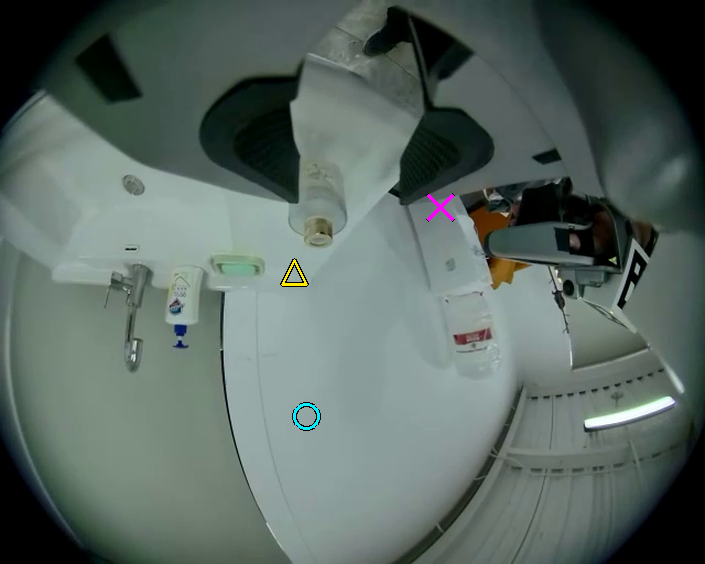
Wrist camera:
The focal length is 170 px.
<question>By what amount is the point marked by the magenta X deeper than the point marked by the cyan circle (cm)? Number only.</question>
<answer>44.1</answer>
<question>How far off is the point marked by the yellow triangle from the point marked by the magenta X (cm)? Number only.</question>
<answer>87.9</answer>
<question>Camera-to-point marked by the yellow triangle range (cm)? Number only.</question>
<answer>46.2</answer>
